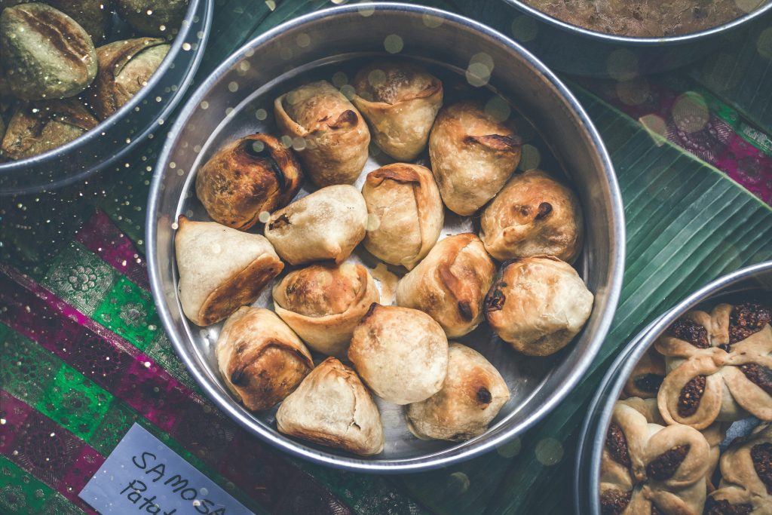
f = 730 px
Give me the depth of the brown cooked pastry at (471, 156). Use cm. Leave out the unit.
45.0

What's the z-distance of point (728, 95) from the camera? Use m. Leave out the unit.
0.515

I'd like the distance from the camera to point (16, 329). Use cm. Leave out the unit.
51.7

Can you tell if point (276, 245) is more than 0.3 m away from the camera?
yes

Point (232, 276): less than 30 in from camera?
yes

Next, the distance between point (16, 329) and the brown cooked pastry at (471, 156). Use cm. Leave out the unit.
34.1

